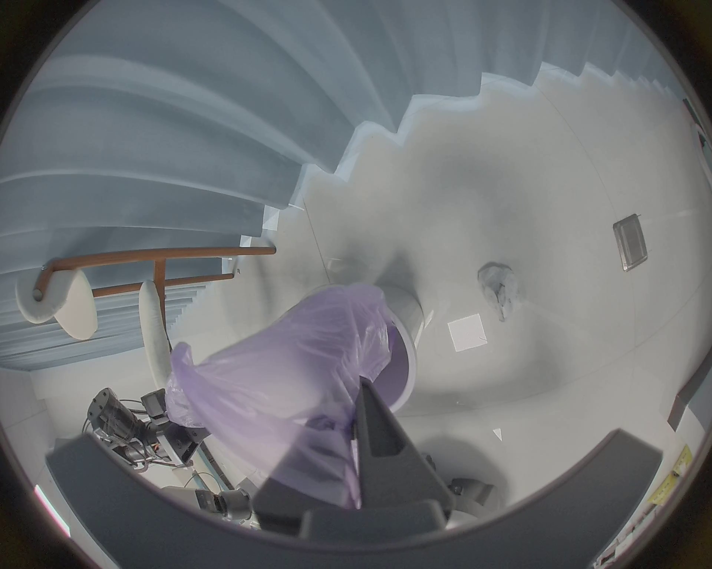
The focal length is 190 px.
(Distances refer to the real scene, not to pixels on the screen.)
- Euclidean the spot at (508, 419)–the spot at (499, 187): 22.7 inches.
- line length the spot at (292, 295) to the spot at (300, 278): 3.0 inches.
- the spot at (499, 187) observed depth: 13.2 inches.
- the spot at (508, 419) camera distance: 13.9 inches.
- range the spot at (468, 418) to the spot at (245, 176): 33.6 inches.
